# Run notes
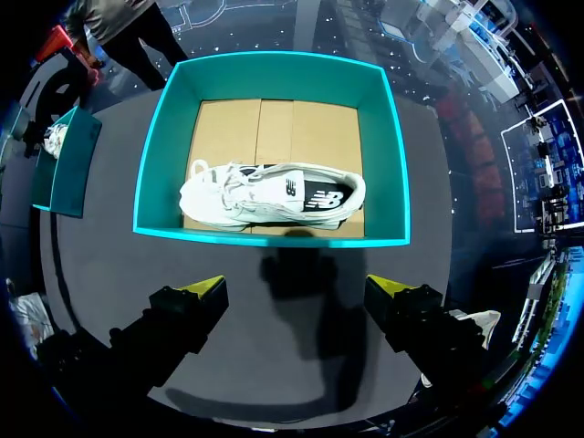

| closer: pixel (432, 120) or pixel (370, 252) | Pixel (370, 252) |
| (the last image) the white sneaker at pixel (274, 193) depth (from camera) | 25 cm |
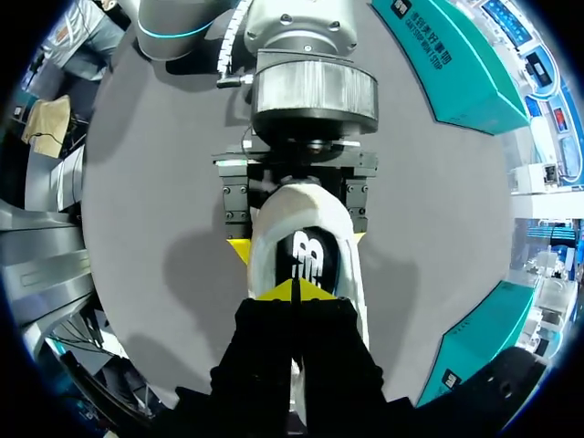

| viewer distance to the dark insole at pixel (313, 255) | 16 cm |
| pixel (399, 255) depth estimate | 23 cm |
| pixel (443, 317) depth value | 24 cm |
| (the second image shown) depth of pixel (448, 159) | 24 cm |
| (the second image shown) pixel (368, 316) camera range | 22 cm |
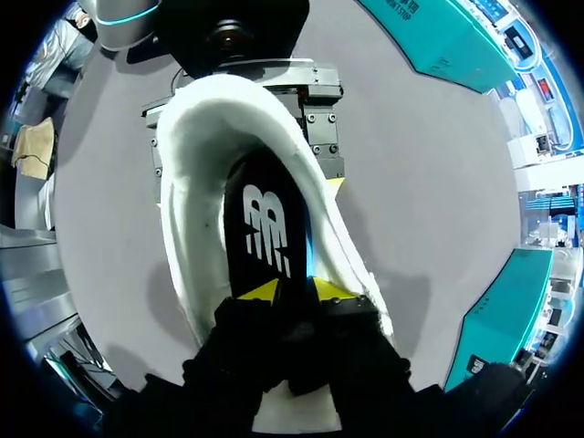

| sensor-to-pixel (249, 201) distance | 11 cm |
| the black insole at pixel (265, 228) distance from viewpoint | 12 cm |
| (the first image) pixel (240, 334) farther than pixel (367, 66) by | 7 cm |
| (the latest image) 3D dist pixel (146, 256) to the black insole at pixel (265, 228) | 13 cm |
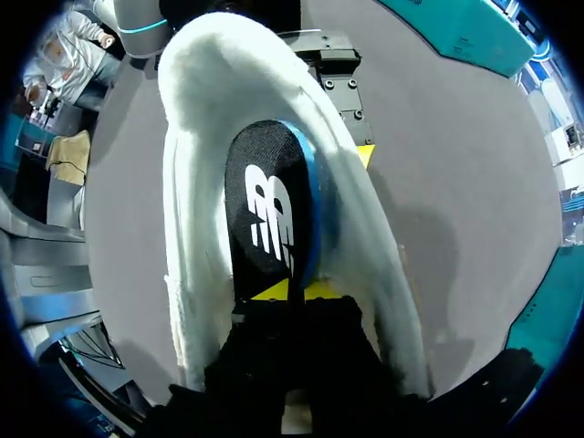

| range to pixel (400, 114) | 15 cm |
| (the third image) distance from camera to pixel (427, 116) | 19 cm |
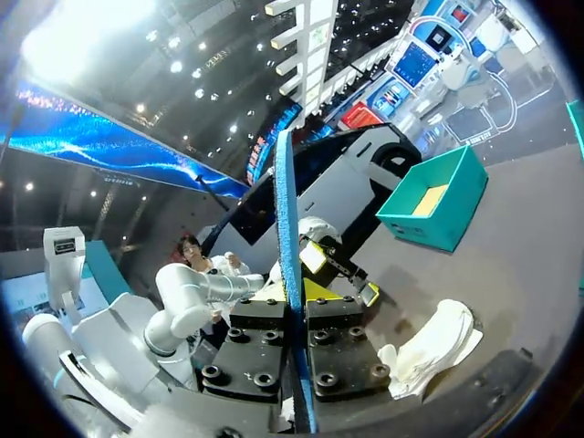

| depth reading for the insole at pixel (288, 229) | 9 cm |
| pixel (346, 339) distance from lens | 7 cm |
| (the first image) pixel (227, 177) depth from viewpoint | 26 cm |
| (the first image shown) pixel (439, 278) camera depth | 36 cm |
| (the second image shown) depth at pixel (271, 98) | 7 cm |
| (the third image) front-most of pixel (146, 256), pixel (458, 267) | Pixel (146, 256) |
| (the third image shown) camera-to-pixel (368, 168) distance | 18 cm |
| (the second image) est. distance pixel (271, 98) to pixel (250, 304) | 9 cm |
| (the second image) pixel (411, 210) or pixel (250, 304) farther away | Pixel (411, 210) |
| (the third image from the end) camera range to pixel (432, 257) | 19 cm |
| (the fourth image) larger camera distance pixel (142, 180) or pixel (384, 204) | Pixel (142, 180) |
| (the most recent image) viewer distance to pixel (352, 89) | 660 cm |
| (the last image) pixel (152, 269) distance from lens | 551 cm |
